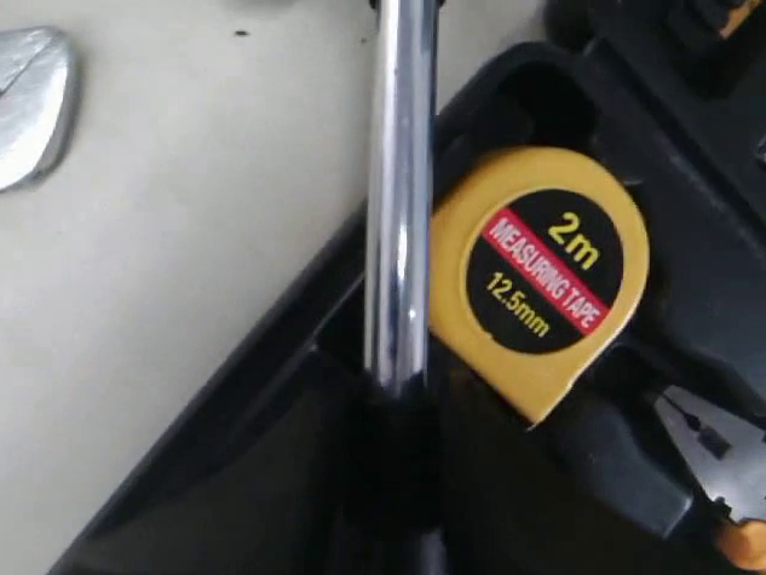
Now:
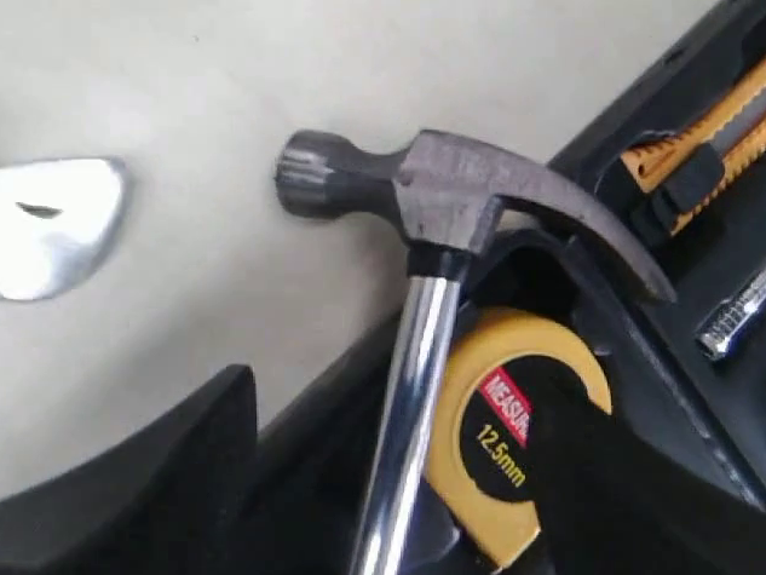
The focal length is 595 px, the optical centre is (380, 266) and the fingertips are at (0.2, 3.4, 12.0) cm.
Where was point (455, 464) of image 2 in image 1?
[467, 318]
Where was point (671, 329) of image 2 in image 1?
[723, 149]
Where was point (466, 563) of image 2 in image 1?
[503, 423]
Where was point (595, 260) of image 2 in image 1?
[620, 70]
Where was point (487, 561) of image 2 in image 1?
[521, 418]
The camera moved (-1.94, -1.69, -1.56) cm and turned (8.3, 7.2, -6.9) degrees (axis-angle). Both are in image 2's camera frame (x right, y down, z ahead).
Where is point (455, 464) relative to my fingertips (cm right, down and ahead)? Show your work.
Same point in image 1: (467, 318)
Lens distortion: small
Corrected for the turn = (467, 318) rotated by (-8.3, -7.2, 6.9) degrees = (381, 411)
Disparity in x = 381 - 455 = -74 px
Pixels from centre = 381 - 380 = 1 px
Depth = (focal length · move right - pixels from centre · move ahead) / disparity = (595 · (-1.94) - 1 · (-1.56)) / (-74) = (-1154.3 - (-1.56)) / (-74) = -1152.74 / (-74) = 15.6 cm
Right of the camera = (x - centre x) · depth / focal length = (455 - 380) · 15.6 / 595 = 2.0 cm
Down from the camera = (y - centre y) · depth / focal length = (464 - 266) · 15.6 / 595 = 5.2 cm
From the fingertips = (right, down, depth) - fingertips = (2.0, 5.2, 15.6) - (0.2, 3.4, 12.0) = (1.8, 1.8, 3.6) cm
If I closed now, would that point be between the fingertips? no
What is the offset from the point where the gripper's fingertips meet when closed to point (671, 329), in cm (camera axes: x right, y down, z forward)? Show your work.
Same point in image 1: (723, 149)
Lens distortion: small
Corrected for the turn = (723, 149) rotated by (-8.3, -7.2, 6.9) degrees = (632, 275)
Disparity in y = 275 - 329 = -54 px
Pixels from centre = 275 - 266 = 9 px
Depth = (focal length · move down - pixels from centre · move ahead) / disparity = (595 · (-1.69) - 9 · (-1.56)) / (-54) = (-1005.55 - (-14.04)) / (-54) = -991.51 / (-54) = 18.4 cm
Right of the camera = (x - centre x) · depth / focal length = (671 - 380) · 18.4 / 595 = 9.0 cm
Down from the camera = (y - centre y) · depth / focal length = (329 - 266) · 18.4 / 595 = 1.9 cm
From the fingertips = (right, down, depth) - fingertips = (9.0, 1.9, 18.4) - (0.2, 3.4, 12.0) = (8.8, -1.5, 6.4) cm
If I closed now, would that point be between the fingertips? no
